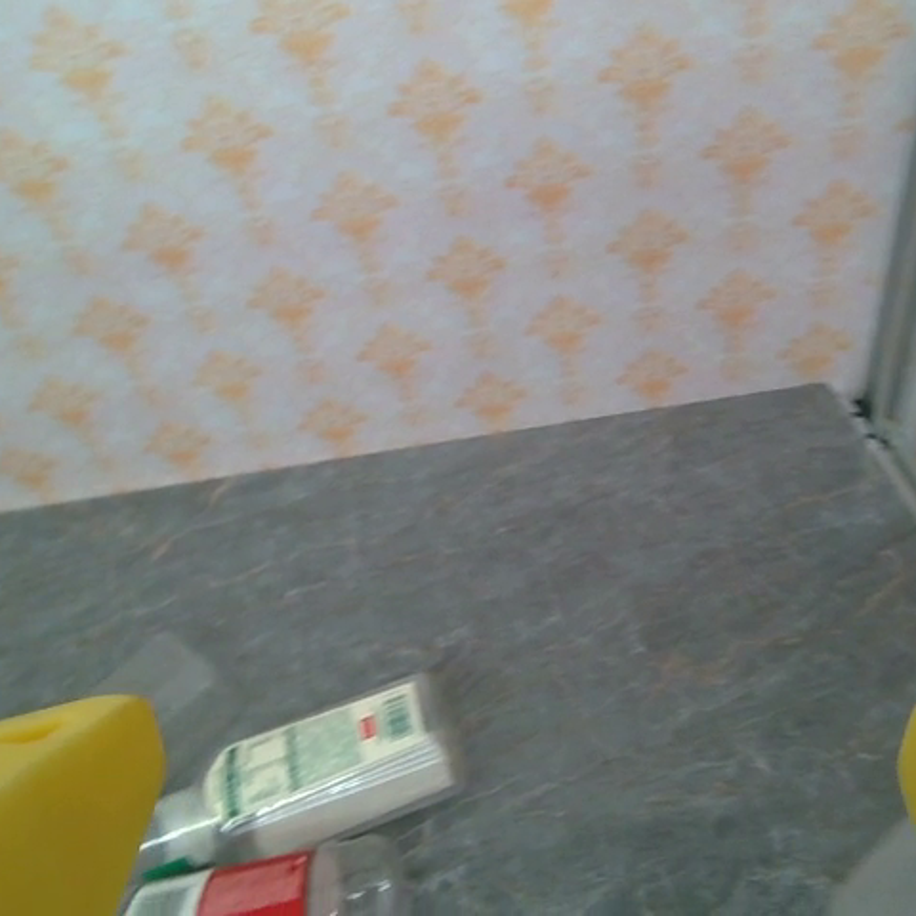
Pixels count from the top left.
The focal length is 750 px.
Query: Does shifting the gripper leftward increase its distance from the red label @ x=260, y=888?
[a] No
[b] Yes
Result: [a]
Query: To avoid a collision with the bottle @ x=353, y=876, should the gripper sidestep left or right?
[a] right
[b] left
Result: [a]
